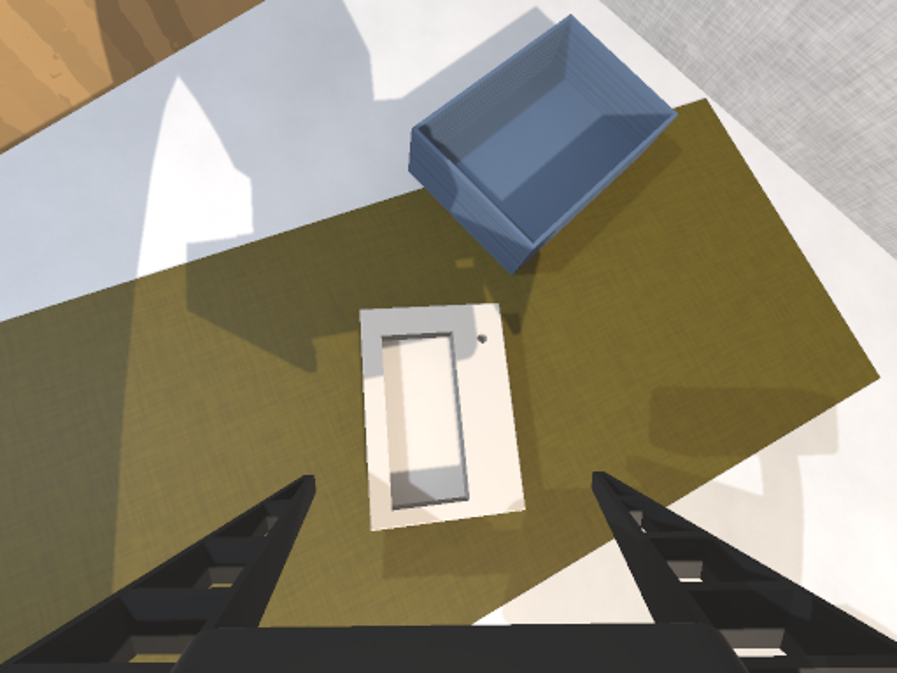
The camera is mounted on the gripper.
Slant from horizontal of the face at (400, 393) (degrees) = 0
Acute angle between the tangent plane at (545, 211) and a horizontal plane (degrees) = 0
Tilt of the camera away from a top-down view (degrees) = 16
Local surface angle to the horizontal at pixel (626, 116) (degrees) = 90
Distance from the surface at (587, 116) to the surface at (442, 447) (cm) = 21.1
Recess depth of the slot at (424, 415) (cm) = 1.1
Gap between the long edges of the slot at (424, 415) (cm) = 3.2
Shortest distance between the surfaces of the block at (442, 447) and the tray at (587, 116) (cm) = 2.6
